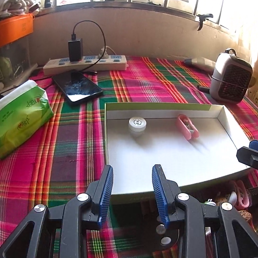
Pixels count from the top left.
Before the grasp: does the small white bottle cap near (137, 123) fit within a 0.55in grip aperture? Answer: No
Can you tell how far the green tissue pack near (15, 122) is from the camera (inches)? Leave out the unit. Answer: 7.1
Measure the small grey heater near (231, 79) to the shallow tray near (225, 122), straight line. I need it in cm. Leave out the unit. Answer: 12.9
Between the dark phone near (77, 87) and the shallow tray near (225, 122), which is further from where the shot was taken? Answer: dark phone
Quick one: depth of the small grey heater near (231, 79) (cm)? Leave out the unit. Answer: 29.2
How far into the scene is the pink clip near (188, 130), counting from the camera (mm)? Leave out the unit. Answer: 227
